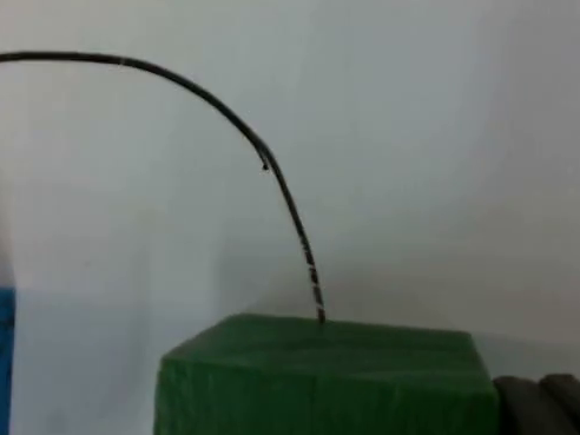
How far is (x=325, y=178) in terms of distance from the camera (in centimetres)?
15.8

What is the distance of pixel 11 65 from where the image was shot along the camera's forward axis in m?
0.172

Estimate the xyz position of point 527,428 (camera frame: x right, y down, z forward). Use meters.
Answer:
(0.032, 0.029, 0.099)

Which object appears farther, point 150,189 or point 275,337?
point 150,189

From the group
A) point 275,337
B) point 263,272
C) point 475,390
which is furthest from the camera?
point 263,272

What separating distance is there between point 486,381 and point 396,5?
0.276ft

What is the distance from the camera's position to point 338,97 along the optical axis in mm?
158

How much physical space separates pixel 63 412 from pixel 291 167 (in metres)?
0.079

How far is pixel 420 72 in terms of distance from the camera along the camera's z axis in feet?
0.508

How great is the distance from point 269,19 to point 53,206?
67 millimetres

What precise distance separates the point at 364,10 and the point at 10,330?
0.108 m

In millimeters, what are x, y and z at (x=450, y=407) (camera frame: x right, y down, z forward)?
(23, 28, 105)

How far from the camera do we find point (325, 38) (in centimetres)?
15.8

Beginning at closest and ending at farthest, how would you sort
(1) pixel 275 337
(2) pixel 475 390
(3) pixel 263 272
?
1. (2) pixel 475 390
2. (1) pixel 275 337
3. (3) pixel 263 272

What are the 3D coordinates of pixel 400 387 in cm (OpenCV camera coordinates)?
(1.6, 2.5, 10.6)

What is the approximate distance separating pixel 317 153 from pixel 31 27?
2.99 inches

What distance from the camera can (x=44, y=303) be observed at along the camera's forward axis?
0.169 metres

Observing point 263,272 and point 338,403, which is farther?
point 263,272

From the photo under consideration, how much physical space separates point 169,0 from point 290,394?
9.9cm

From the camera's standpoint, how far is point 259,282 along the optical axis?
16.0cm

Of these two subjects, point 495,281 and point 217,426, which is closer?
point 217,426

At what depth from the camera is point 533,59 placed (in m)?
0.151

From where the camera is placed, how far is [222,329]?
5.61 inches
